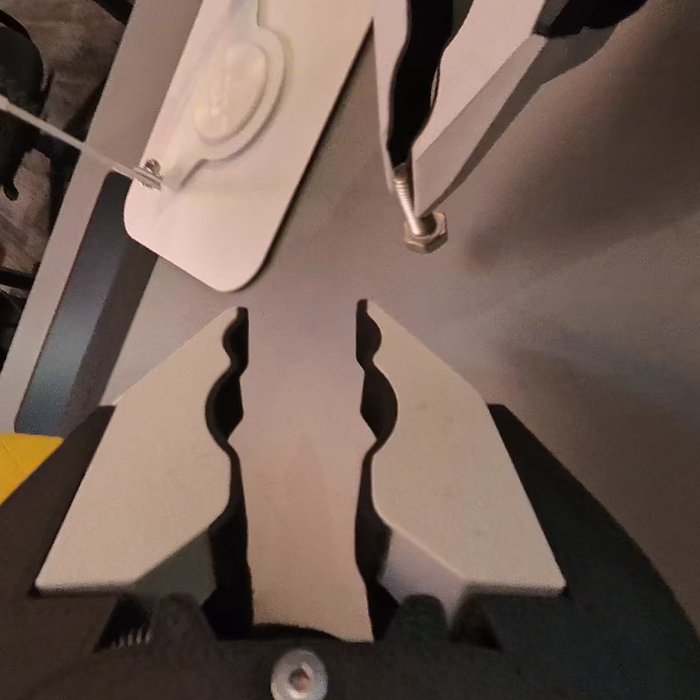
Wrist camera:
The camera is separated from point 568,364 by 17.8 cm.
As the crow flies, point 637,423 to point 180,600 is 15.8 cm.
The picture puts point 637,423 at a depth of 16.4 cm.
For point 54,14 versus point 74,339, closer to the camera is point 74,339.
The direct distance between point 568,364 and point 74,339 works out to 36.5 cm.
